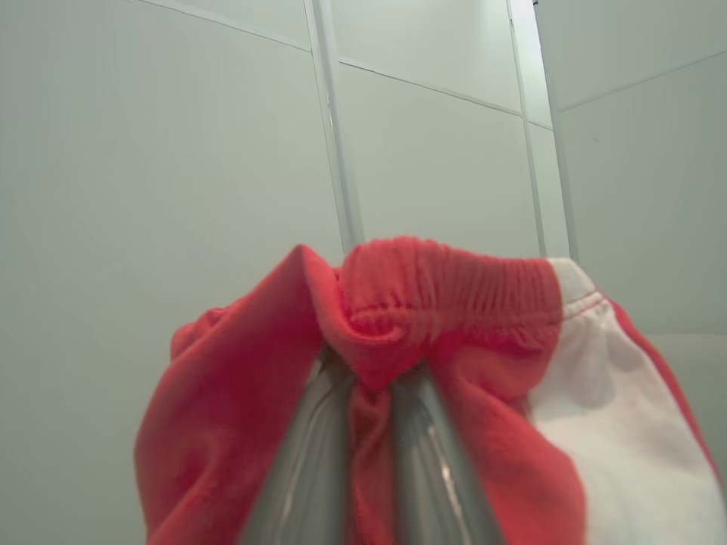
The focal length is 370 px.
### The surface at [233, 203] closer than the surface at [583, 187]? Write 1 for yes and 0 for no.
1

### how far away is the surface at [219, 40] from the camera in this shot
Relative to the camera, the surface at [219, 40] sits at a depth of 0.66 m.

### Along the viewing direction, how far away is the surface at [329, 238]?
From where the picture was taken, the surface at [329, 238] is about 0.83 m away.

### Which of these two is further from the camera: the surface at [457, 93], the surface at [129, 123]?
Out of the surface at [457, 93] and the surface at [129, 123], the one further from the camera is the surface at [457, 93].

